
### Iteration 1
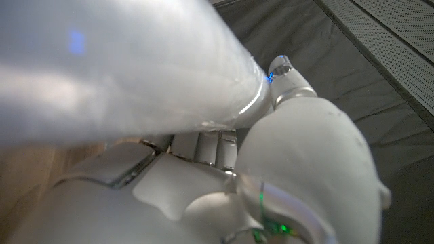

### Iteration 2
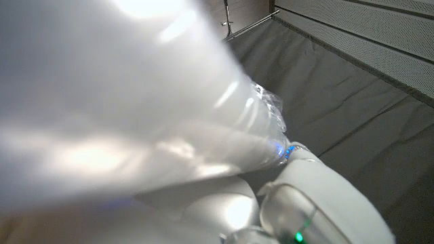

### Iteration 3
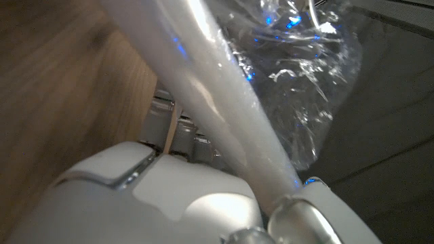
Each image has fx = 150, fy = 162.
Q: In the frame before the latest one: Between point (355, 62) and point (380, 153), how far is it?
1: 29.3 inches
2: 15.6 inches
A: 2
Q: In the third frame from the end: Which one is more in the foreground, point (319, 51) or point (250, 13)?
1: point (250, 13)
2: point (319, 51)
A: 2
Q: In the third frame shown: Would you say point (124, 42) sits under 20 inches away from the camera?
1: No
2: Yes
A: 2
